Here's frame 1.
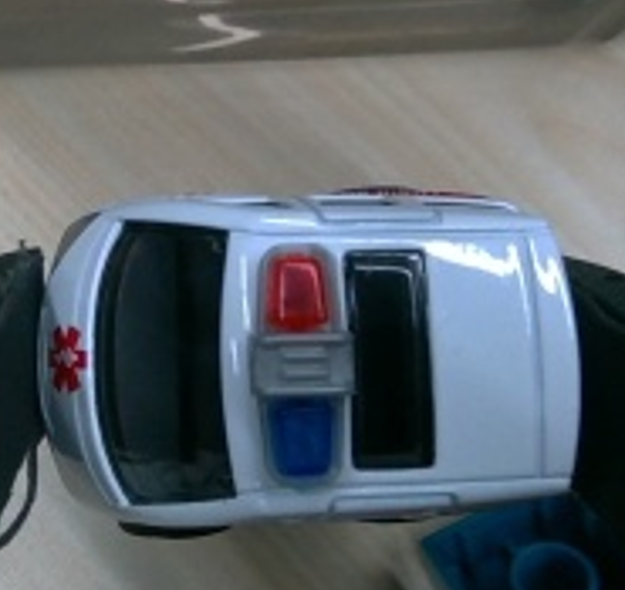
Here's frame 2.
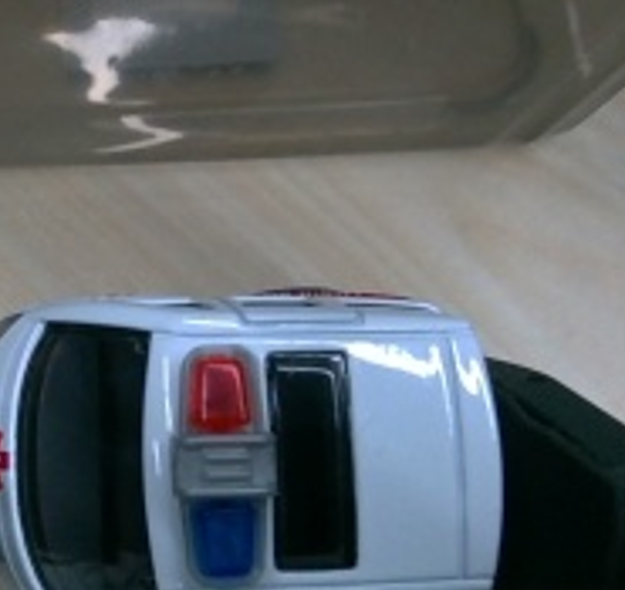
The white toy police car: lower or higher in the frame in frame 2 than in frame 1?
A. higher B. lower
B

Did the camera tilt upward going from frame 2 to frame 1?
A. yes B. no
B

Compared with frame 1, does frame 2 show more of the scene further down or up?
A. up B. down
A

